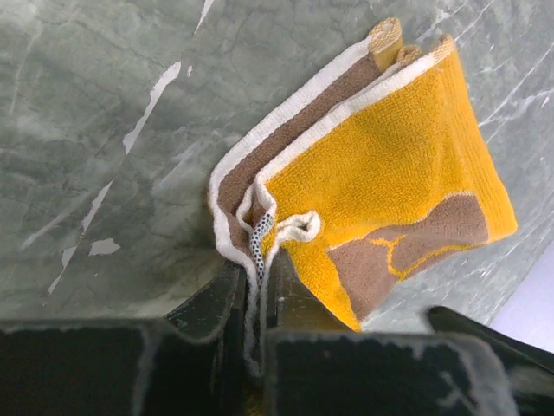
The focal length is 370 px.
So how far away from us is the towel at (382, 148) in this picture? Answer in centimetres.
It's about 15.4 centimetres away.
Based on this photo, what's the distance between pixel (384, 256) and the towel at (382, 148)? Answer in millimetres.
Close to 61 millimetres.
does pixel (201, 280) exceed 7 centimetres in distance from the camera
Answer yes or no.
yes
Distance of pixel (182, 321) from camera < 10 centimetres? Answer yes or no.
yes
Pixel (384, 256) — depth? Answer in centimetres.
Roughly 18.9 centimetres from the viewpoint.
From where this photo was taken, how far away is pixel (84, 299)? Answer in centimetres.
That's 12.8 centimetres.
